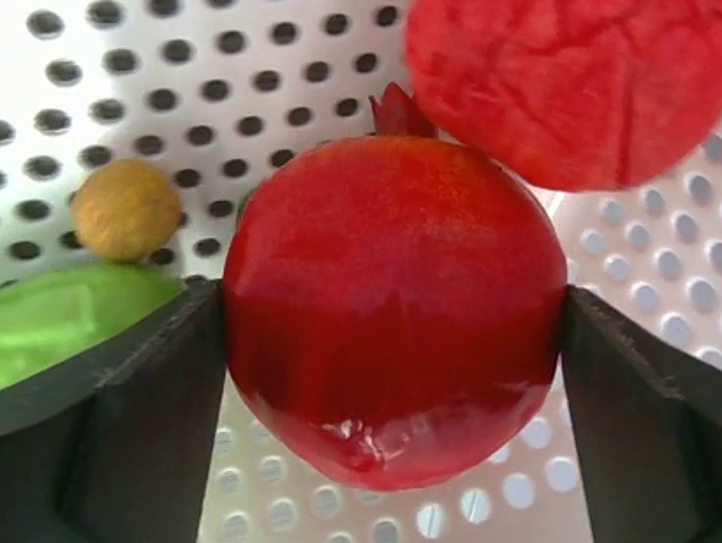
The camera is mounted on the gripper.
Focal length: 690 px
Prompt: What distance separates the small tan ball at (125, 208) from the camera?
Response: Roughly 15.5 cm

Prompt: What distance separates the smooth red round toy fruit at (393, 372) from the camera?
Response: Roughly 12.2 cm

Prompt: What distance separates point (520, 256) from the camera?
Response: Roughly 12.5 cm

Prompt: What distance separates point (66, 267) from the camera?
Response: Roughly 18.0 cm

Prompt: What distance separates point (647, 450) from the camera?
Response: Roughly 9.3 cm

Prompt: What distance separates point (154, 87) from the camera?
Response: Roughly 15.6 cm

